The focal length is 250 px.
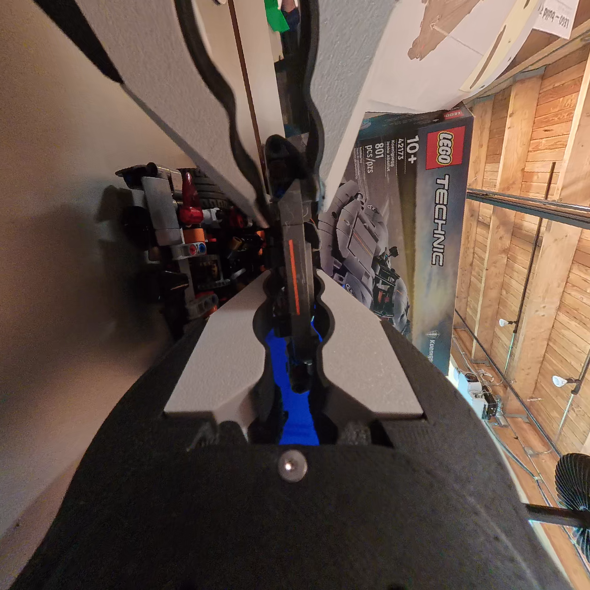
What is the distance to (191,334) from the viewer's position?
0.086 m

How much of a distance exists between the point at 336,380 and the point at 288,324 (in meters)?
0.044

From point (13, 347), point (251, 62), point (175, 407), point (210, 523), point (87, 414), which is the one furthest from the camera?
point (251, 62)

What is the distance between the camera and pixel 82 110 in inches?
4.76

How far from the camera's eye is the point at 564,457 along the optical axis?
3.260 ft

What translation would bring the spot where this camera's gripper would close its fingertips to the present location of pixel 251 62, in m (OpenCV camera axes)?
(-0.059, -0.298, 0.181)

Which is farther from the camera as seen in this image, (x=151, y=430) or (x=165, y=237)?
(x=165, y=237)

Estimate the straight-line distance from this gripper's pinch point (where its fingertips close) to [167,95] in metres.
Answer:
0.101

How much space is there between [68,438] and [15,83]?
146 mm

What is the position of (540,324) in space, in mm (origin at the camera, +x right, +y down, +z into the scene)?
(3168, 386, 3192)

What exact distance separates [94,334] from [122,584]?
11.3 cm

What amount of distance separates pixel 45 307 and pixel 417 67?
0.307 m

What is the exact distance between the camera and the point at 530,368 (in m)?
3.478

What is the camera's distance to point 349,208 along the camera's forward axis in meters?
0.352

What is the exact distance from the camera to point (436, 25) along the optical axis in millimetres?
190

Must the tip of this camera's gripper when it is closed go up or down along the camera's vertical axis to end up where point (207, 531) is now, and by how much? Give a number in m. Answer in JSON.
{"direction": "down", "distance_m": 0.054}

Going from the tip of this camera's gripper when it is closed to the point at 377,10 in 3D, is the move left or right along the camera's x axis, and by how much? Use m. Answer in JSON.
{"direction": "right", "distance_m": 0.018}

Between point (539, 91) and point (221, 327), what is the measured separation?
505.7 centimetres

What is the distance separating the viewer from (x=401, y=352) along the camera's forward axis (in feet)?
0.265

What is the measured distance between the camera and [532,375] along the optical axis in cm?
351.6

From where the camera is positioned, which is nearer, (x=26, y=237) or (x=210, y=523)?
(x=210, y=523)

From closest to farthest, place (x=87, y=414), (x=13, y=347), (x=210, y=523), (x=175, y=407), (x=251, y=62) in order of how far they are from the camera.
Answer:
1. (x=210, y=523)
2. (x=175, y=407)
3. (x=13, y=347)
4. (x=87, y=414)
5. (x=251, y=62)

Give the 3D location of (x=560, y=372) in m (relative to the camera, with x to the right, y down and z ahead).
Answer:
(3.321, 0.972, 3.102)

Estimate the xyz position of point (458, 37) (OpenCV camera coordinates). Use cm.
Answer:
(13.6, -21.5, 20.6)

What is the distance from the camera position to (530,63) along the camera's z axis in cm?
270.4

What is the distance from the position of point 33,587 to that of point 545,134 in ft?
15.890

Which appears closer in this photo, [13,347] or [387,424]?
[387,424]
